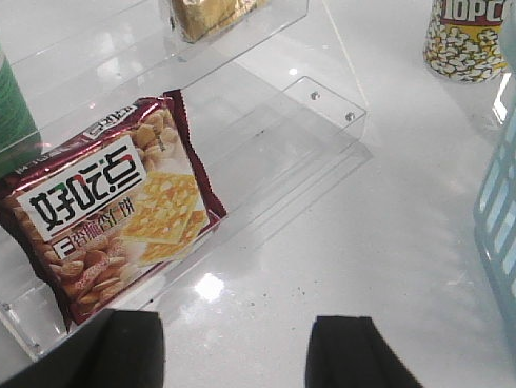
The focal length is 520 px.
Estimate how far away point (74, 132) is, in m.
0.345
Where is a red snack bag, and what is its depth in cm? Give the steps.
Position in the image: (115, 205)
Edge pixels: (29, 257), (193, 151)
Size in the image = sqrt((193 - 29)**2 + (257 - 151)**2) = 195 px
Physical size ~ 13.4 cm
Distance = focal length * physical size / size in the image = 520 * 13.4 / 195 = 35.7 cm
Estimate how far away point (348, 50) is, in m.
0.589
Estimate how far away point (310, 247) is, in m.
0.427
